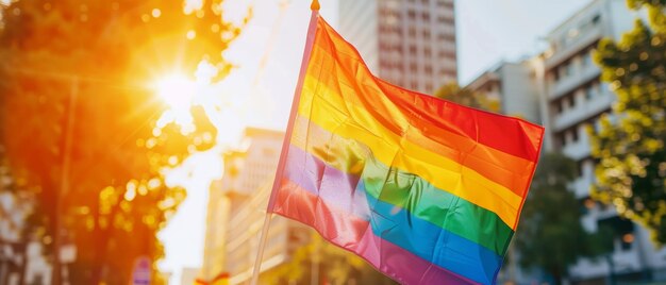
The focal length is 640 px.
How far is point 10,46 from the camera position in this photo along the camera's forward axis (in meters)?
14.0

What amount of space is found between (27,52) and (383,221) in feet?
35.0

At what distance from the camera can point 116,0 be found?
14258 millimetres

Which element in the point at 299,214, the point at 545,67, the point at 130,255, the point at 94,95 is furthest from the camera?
the point at 545,67

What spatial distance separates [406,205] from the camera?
5637 mm

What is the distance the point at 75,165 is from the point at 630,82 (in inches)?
607

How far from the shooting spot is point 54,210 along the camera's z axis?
1788 cm

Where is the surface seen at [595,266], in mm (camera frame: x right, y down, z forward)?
(19131, 9041, 47000)

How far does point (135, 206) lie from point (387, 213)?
15.3 m

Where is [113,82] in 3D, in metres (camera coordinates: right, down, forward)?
(-4.79, -1.31, 14.05)

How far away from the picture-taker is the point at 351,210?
5543 mm

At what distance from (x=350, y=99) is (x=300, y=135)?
60cm

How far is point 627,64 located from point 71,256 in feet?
57.7

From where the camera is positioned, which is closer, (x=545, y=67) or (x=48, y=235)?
(x=48, y=235)

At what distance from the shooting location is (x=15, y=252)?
48.9m

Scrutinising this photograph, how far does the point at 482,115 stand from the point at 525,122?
0.37m

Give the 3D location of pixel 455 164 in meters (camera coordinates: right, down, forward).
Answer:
(1.09, 0.19, 5.73)

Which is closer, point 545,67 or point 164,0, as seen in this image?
point 164,0

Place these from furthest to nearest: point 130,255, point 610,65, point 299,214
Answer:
point 130,255, point 610,65, point 299,214

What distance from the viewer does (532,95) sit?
6062cm

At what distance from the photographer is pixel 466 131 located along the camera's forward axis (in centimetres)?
571

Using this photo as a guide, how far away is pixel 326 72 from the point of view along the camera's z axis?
18.6 ft

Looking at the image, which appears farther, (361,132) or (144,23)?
(144,23)
